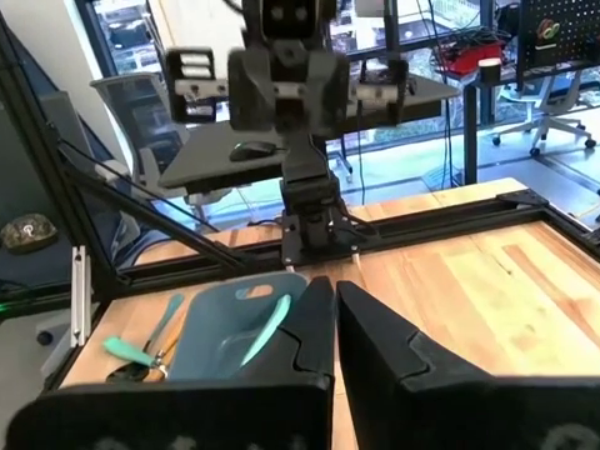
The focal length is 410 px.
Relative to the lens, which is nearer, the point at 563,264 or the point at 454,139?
the point at 563,264

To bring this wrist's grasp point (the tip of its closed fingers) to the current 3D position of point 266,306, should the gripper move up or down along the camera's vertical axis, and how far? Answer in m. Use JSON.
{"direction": "down", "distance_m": 0.087}

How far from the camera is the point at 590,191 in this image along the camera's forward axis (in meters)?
2.390

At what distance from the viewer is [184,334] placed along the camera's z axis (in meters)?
0.450

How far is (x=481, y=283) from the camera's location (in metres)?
0.542

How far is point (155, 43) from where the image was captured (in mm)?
3010

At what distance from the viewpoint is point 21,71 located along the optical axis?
1.756 feet

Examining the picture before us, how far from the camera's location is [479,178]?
2.880 metres

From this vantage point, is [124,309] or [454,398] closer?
[454,398]

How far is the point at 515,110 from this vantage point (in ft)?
11.301

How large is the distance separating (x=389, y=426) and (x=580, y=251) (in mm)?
620

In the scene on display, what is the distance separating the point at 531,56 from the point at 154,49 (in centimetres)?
269.6

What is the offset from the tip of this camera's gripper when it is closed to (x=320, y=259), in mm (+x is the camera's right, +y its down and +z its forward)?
(22, 37, 542)

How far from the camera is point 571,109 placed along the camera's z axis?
9.832ft

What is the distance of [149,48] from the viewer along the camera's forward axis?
325.9 cm

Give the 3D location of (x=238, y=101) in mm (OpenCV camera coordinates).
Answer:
(-45, -91, 299)

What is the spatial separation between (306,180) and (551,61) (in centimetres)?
198.7

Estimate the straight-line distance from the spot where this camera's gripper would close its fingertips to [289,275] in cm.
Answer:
39.9

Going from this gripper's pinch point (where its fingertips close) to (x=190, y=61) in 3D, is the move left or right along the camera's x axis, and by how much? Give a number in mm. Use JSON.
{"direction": "left", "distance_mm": 94}

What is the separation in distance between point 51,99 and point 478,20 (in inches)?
124.26

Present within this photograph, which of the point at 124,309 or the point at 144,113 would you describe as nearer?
the point at 124,309

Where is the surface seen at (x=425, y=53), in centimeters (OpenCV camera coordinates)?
(93.3, -127.4, 297.6)

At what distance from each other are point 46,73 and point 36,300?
2.972 meters

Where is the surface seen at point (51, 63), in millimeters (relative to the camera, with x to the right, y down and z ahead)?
(-1835, -1197, 2980)

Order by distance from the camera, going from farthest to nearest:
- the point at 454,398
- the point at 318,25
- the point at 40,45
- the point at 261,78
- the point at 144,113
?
the point at 40,45
the point at 144,113
the point at 318,25
the point at 261,78
the point at 454,398

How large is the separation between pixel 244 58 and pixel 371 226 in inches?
17.99

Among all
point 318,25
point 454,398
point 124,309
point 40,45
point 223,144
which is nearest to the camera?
point 454,398
